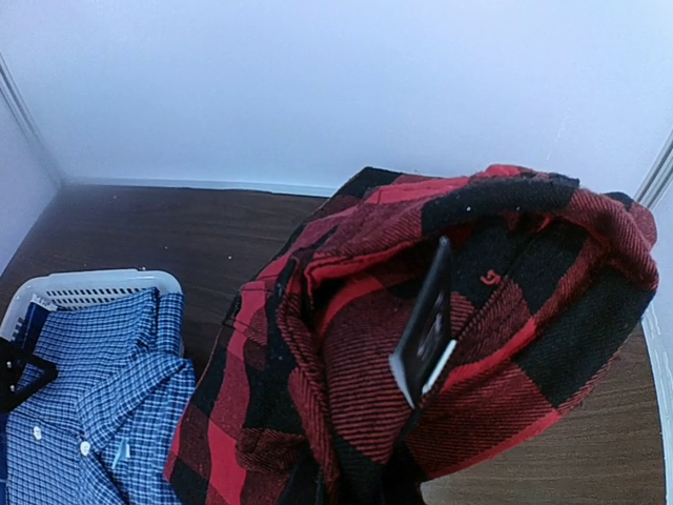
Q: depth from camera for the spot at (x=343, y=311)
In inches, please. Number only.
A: 3.9
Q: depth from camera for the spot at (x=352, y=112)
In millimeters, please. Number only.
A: 466
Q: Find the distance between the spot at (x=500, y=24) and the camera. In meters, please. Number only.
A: 0.332
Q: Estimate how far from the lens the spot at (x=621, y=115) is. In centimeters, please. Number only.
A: 36.9
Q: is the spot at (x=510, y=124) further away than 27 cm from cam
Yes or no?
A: Yes.
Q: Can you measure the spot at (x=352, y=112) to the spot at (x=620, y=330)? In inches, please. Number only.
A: 17.7
